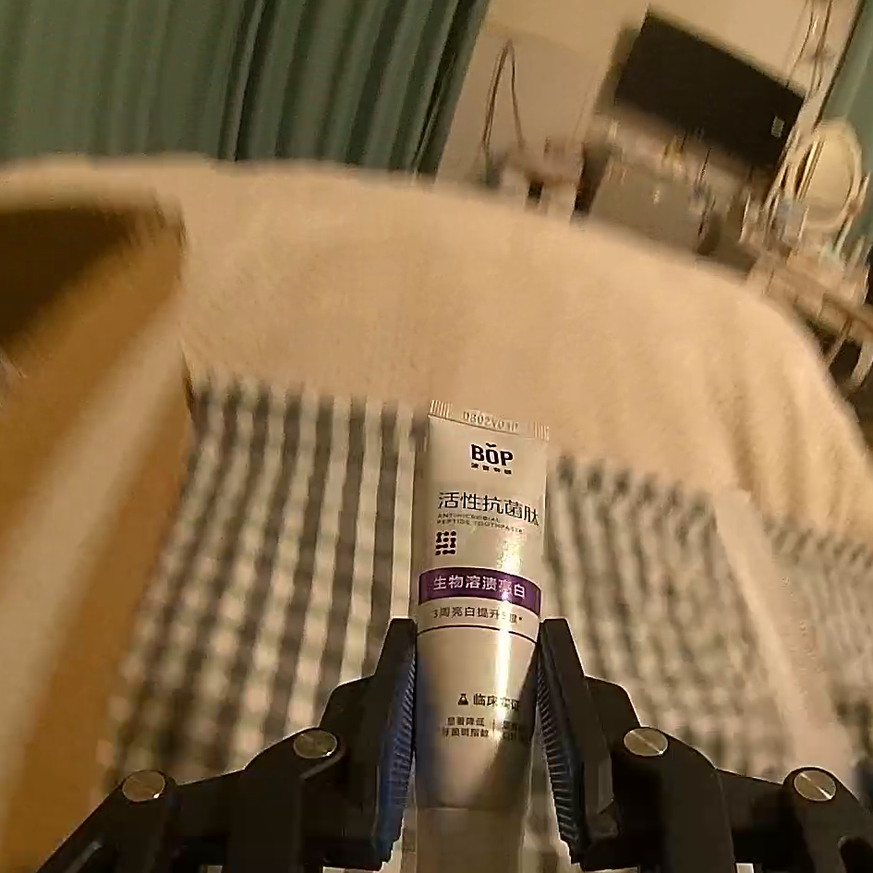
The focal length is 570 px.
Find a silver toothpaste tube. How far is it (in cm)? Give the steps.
Position in the image: (484, 466)
Edge pixels: (417, 645), (533, 650)
Span in the image = √((533 - 417)² + (650 - 645)²) = 116 px
Actual span ≈ 2.3 cm
Distance from the camera = focal length × actual span / span in the image = 570 × 2.3 / 116 = 11.3 cm
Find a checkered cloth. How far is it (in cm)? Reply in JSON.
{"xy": [284, 567], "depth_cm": 24.2}
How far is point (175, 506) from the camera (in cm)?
24.6
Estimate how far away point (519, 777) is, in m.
0.102
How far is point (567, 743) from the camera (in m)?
0.082
